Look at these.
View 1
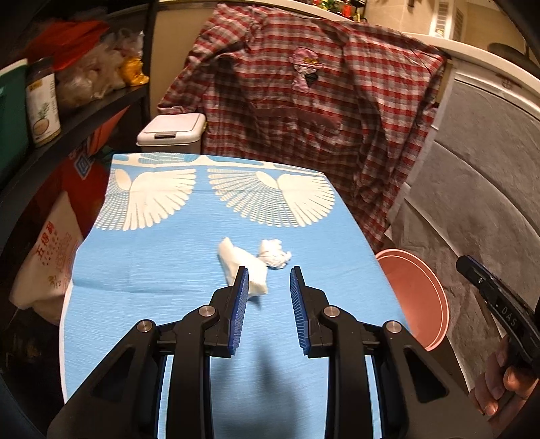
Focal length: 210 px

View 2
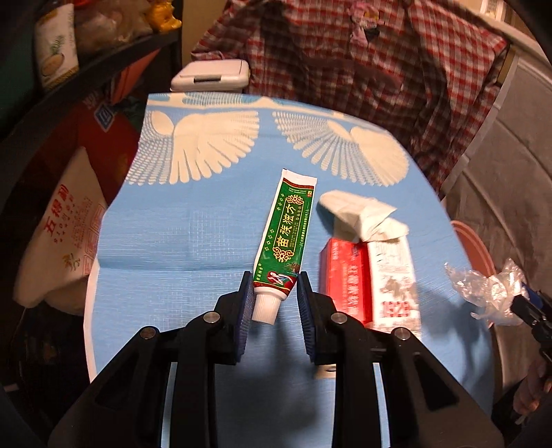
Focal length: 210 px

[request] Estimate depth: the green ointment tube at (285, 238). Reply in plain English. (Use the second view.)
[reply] Looks like 0.135 metres.
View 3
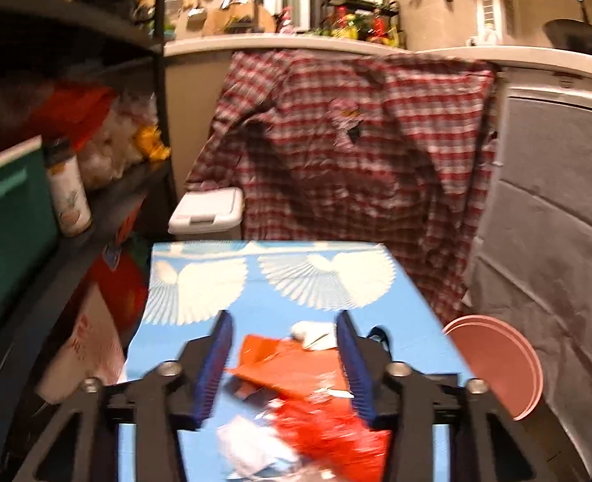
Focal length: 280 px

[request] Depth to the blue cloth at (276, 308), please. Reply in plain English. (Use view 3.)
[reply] The blue cloth at (276, 308) sits about 0.436 metres away.
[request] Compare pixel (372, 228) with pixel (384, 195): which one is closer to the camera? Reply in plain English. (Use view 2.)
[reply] Going with pixel (372, 228).
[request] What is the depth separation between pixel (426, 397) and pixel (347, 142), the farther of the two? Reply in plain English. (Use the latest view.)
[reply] It's 0.660 metres deeper.
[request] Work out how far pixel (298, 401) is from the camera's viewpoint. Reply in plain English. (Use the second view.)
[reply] The camera is 0.121 metres from pixel (298, 401).
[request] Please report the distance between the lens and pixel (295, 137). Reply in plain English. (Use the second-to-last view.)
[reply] The depth is 0.304 metres.
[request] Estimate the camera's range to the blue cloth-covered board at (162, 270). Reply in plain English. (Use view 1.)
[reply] I'd say 0.238 metres.
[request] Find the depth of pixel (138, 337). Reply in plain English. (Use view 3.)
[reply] It's 0.339 metres away.
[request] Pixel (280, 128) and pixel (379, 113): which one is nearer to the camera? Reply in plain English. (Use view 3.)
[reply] Pixel (379, 113) sits closer.
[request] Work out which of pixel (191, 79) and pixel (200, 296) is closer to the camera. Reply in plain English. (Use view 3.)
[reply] Looks like pixel (200, 296).
